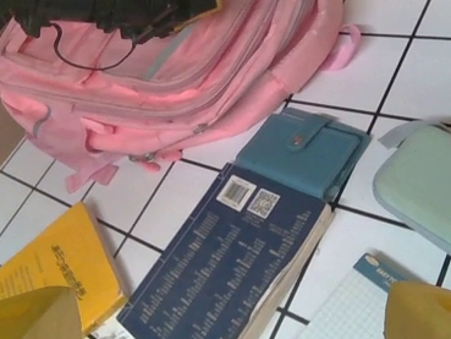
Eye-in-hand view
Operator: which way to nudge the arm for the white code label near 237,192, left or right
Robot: Right
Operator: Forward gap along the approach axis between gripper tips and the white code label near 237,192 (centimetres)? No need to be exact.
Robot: Approx. 32 cm
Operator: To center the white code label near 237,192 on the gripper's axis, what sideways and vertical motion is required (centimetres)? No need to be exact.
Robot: Right by 1 cm, down by 19 cm
